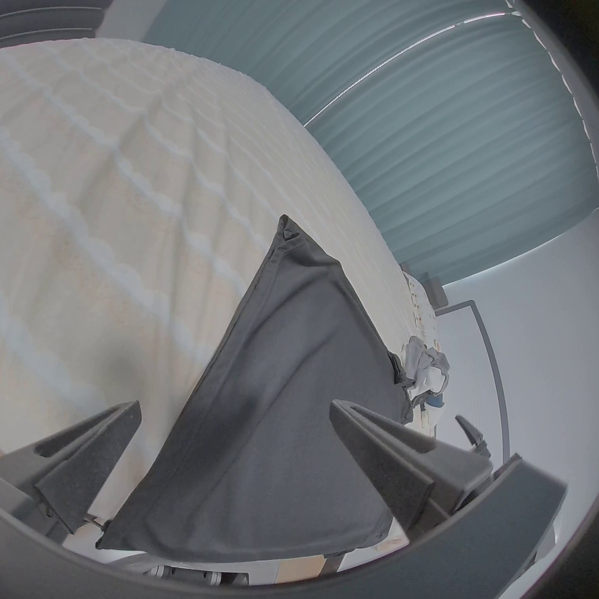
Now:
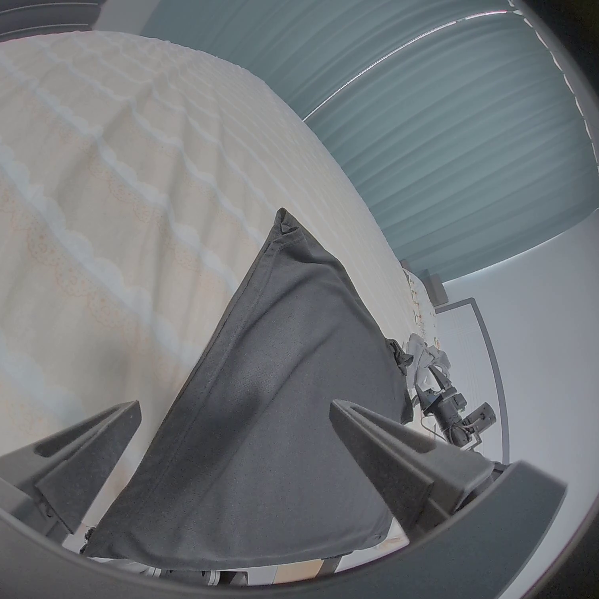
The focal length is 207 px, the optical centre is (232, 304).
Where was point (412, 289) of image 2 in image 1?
[412, 292]
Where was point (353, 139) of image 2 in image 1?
[353, 144]
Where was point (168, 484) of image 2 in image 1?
[184, 473]
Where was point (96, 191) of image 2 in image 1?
[115, 200]
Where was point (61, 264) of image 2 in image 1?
[85, 269]
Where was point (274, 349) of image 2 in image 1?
[280, 349]
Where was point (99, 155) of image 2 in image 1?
[115, 165]
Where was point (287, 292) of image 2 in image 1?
[290, 296]
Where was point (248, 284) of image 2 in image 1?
[255, 289]
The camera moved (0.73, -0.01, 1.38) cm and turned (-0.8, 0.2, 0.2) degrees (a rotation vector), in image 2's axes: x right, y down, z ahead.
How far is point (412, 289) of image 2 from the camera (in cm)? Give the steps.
Same point in image 1: (412, 292)
Lens distortion: too large to triangulate
Depth by eye ≈ 106.1 cm
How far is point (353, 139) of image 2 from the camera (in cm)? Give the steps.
Same point in image 1: (353, 144)
Lens distortion: too large to triangulate
Depth by eye ≈ 101.5 cm
